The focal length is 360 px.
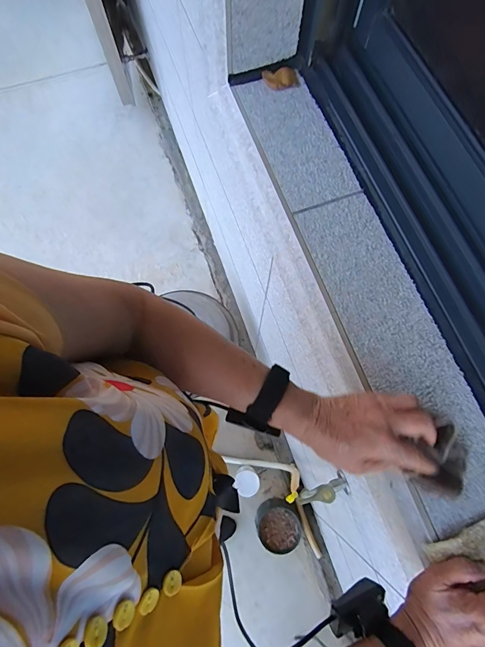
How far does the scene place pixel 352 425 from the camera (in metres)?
0.389

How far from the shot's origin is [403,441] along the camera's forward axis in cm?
38.7

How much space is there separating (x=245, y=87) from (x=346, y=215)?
0.287 metres

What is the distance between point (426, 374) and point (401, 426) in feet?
0.337

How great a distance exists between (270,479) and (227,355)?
104.7cm

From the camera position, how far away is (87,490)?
18.0 centimetres

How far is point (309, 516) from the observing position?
1248mm

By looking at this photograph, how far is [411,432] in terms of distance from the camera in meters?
0.390

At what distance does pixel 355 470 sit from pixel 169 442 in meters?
0.258

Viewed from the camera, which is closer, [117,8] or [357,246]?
[357,246]

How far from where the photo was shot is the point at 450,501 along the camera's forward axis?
413 mm

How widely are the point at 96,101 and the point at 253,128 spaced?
160.0 cm

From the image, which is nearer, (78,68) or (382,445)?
(382,445)

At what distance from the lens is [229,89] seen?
0.616m

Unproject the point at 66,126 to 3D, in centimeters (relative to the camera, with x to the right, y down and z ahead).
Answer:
(-82.0, -91.8, 168.5)

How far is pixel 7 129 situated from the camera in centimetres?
157.7

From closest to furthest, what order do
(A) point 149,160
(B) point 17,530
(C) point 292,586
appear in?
(B) point 17,530 < (C) point 292,586 < (A) point 149,160

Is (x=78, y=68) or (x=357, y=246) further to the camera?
(x=78, y=68)

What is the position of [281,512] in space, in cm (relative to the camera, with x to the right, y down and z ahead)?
(12.9, 62.2, 118.7)

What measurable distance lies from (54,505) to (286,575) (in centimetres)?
129.8

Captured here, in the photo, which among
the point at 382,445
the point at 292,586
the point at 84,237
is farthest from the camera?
the point at 84,237

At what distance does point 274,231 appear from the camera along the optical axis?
1.957ft

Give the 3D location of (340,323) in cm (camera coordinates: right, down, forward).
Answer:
(13.1, 0.0, 48.3)
